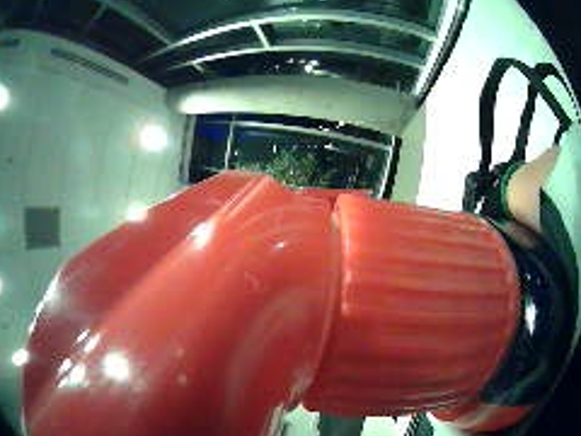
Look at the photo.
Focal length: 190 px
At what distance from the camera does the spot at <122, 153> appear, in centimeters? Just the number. 217.8
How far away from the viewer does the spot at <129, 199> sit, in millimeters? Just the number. 2581
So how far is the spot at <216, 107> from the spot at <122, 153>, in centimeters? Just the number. 170.6
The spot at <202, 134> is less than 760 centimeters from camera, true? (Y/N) Y
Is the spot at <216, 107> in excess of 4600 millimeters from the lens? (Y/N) N
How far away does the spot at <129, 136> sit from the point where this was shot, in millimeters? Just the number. 2199
